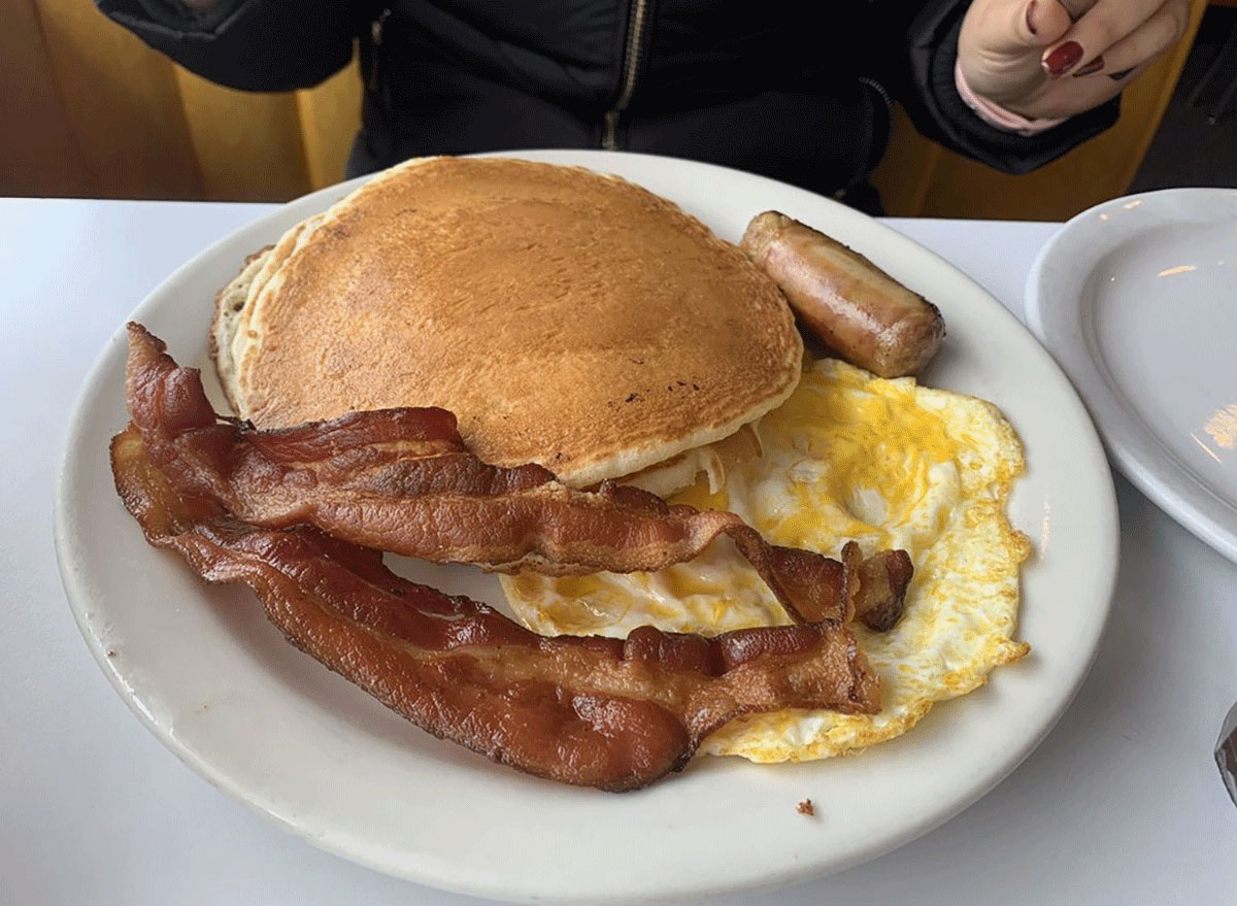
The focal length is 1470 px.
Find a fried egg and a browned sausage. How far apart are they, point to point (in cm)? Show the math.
Fried egg: pixel (822, 507), depth ~ 40.2 cm
Browned sausage: pixel (846, 297), depth ~ 43.2 cm
Difference in the image plane ~ 6.2 cm
Depth difference = 43.2 - 40.2 = 3.0 cm
Straight-line distance = sqrt(difference in the image plane**2 + depth difference**2) = sqrt(6.2**2 + 3.0**2) = 6.9 cm
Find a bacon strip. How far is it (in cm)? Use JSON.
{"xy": [462, 498], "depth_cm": 36.0}
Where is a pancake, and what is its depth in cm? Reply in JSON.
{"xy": [513, 315], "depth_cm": 40.2}
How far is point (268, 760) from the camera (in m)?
0.327
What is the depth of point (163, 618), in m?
0.352
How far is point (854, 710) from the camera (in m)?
0.337
